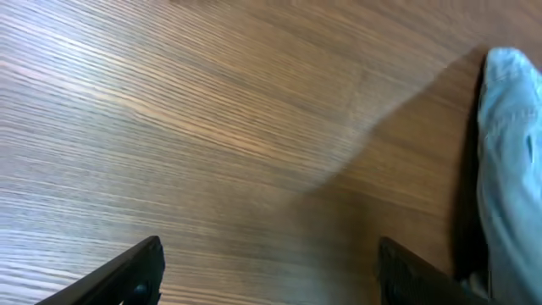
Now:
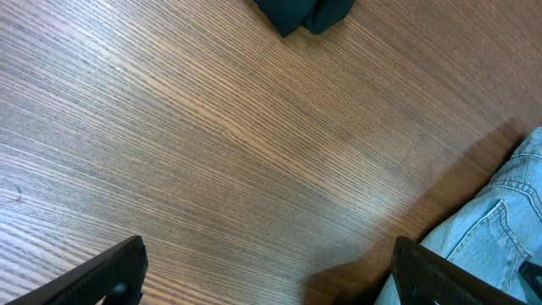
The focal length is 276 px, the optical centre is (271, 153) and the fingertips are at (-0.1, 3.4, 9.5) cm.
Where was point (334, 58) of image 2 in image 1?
[236, 4]
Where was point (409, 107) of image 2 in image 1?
[340, 44]
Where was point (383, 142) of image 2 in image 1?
[318, 90]
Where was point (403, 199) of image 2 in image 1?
[357, 148]
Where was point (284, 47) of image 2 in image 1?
[171, 3]
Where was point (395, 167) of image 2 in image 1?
[339, 114]
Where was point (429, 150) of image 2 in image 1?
[376, 88]
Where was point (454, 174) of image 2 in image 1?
[411, 111]
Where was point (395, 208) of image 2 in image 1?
[350, 160]
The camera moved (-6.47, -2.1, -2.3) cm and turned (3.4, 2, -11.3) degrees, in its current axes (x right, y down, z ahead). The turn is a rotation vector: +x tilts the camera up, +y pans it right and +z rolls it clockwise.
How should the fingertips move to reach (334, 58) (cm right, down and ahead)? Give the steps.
Match in image 1: (236, 4)
Lens distortion: small
With the camera's turn undone = (236, 4) rotated by (-3.4, -2, 11.3) degrees = (255, 19)
Shift in x = 255 - 334 = -79 px
Pixels from centre = 255 - 271 = -16 px
Depth = (focal length · move right - pixels from centre · move ahead) / shift = (276 · (-6.47) - (-16) · (-2.3)) / (-79) = (-1785.72 - 36.8) / (-79) = -1822.52 / (-79) = 23.1 cm
Right of the camera = (x - centre x) · depth / focal length = (334 - 271) · 23.1 / 276 = 5.3 cm
Down from the camera = (y - centre y) · depth / focal length = (58 - 153) · 23.1 / 276 = -8.0 cm
From the fingertips = (right, down, depth) - fingertips = (5.3, -8.0, 23.1) - (-0.1, 3.4, 9.5) = (5.4, -11.4, 13.6) cm
Between the fingers? no
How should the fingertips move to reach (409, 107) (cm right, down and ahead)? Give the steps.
Match in image 1: (340, 44)
Lens distortion: small
With the camera's turn undone = (340, 44) rotated by (-3.4, -2, 11.3) degrees = (346, 77)
Shift in x = 346 - 409 = -63 px
Pixels from centre = 346 - 271 = 75 px
Depth = (focal length · move right - pixels from centre · move ahead) / shift = (276 · (-6.47) - 75 · (-2.3)) / (-63) = (-1785.72 - (-172.5)) / (-63) = -1613.22 / (-63) = 25.6 cm
Right of the camera ≈ 12.9 cm
Down from the camera ≈ -4.3 cm
From the fingertips = (right, down, depth) - fingertips = (12.9, -4.3, 25.6) - (-0.1, 3.4, 9.5) = (13.0, -7.7, 16.1) cm
Between the fingers? no
